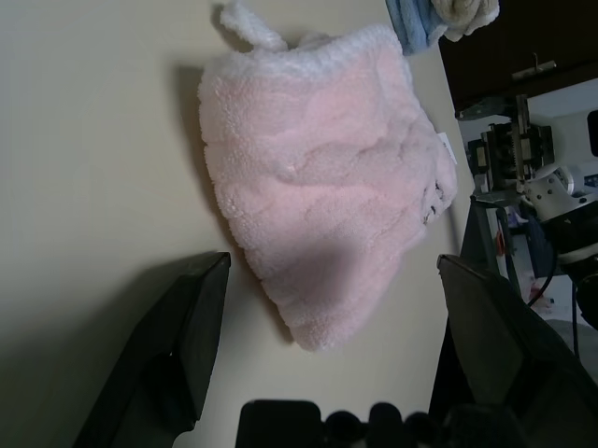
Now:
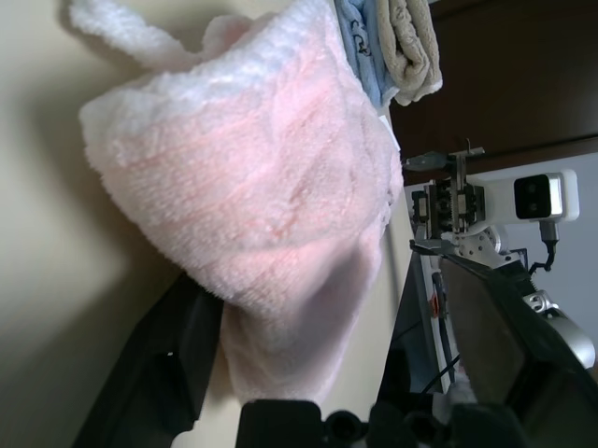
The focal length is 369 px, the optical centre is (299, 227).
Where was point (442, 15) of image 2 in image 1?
out of view
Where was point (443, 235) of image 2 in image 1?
[507, 182]
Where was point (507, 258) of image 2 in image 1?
[582, 200]
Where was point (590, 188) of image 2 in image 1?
out of view
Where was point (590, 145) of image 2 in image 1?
out of view
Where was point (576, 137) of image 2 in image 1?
out of view
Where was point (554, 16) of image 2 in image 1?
out of view
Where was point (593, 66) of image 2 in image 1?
out of view
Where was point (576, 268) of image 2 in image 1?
out of view
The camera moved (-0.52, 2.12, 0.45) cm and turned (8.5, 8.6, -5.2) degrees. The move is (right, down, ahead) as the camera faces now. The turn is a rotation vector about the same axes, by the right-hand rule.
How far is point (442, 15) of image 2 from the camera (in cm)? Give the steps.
Same point in image 1: out of view, so can't triangulate
Depth ≈ 196.7 cm
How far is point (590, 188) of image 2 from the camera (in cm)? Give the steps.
Same point in image 1: out of view, so can't triangulate
Depth ≈ 209.2 cm
